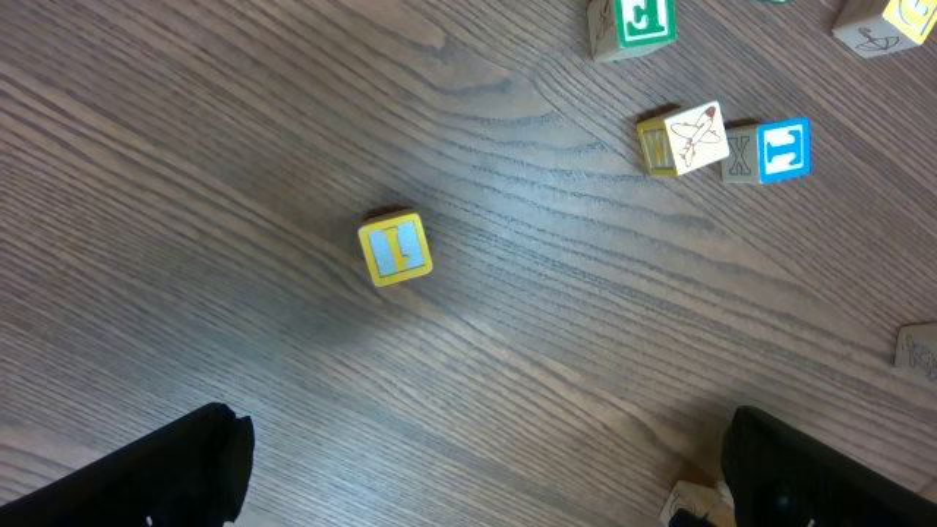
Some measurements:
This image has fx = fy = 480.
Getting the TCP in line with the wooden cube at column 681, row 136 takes 106 mm to the right and 26 mm up.
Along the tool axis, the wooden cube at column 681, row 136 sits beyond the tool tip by 170 mm.
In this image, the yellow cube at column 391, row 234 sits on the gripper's left.
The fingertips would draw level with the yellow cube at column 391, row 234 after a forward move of 136 mm.
